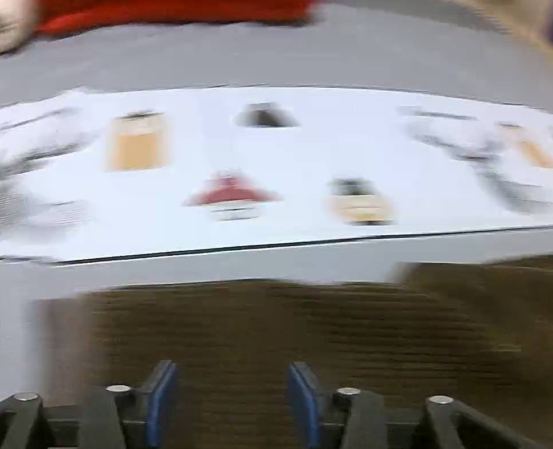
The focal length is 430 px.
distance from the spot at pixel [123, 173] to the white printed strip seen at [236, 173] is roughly 4.8 inches
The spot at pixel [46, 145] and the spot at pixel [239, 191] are 9.6 inches apart.
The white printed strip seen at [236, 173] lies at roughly 18.1 inches from the camera.
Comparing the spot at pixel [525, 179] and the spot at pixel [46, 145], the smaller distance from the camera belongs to the spot at pixel [46, 145].
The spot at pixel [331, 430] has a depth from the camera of 3.6 inches.
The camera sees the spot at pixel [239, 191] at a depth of 17.2 inches.
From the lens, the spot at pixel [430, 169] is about 20.4 inches away.
